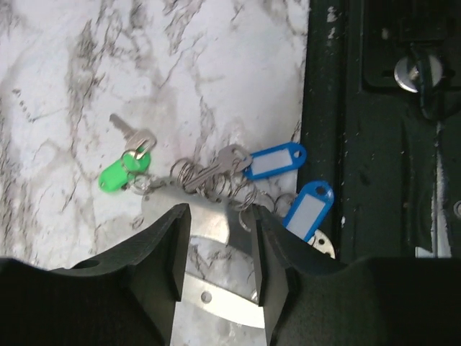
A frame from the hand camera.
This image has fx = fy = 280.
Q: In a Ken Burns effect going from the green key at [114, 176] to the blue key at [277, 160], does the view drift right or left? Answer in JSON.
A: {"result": "right"}
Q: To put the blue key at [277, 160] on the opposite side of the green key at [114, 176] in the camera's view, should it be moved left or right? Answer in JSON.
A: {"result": "left"}
